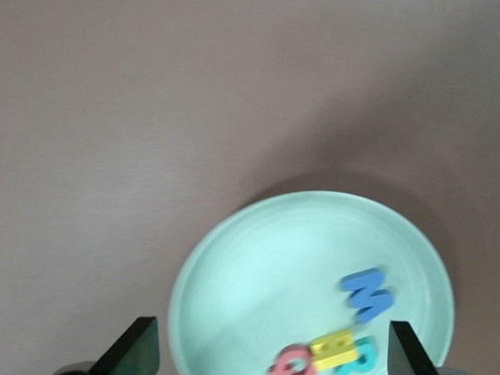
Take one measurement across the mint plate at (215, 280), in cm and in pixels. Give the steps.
Actual span ≈ 19.8 cm
Edges: (169, 310), (454, 310)
Apparent span = 454 − 169 = 285 px
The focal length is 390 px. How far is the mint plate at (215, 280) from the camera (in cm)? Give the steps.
Distance = focal length × actual span ÷ apparent span = 390 × 19.8 ÷ 285 = 27.1 cm
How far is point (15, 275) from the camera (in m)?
0.283
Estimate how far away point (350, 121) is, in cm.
26.9
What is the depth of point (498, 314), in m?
0.305
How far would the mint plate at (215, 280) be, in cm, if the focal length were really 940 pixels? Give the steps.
Distance = focal length × actual span ÷ apparent span = 940 × 19.8 ÷ 285 = 65.3 cm
